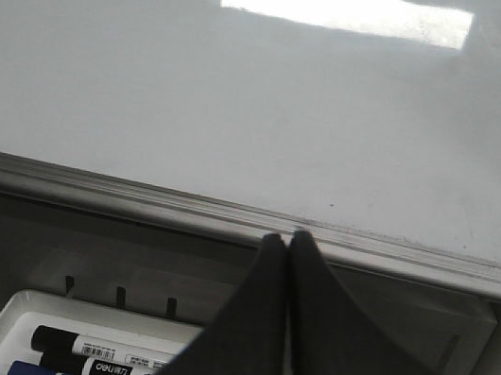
[request] how far left right up down to get on the marker at column 48, row 338
[reply] 18.1 centimetres to the left / 19.5 centimetres down
[request] How far ahead, along the approach direction, is the marker at column 48, row 338 from the gripper fingers?
[reply] 18.5 centimetres
